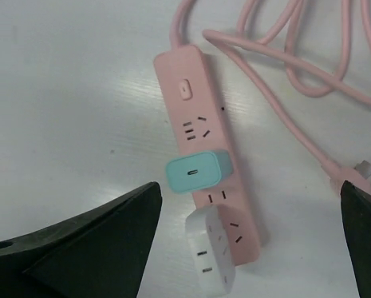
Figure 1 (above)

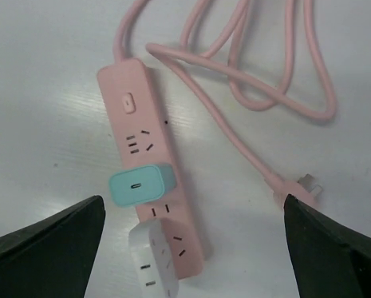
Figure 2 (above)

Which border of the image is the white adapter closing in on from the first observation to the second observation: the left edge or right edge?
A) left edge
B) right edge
A)
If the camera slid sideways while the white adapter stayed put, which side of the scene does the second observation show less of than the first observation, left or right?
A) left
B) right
A)
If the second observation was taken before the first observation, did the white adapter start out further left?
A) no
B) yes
B)
